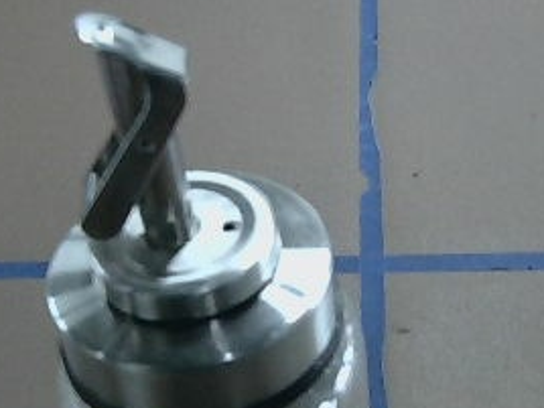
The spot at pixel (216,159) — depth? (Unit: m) 0.45 meters
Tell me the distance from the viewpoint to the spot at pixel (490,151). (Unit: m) 0.44 meters
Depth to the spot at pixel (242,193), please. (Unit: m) 0.17 meters
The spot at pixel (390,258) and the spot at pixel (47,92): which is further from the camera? the spot at pixel (47,92)
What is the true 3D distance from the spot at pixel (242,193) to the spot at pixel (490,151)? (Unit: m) 0.30 meters
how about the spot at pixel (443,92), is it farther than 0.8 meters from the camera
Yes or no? no
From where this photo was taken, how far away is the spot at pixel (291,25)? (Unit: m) 0.54 meters
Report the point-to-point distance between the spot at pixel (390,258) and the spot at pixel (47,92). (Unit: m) 0.22 meters
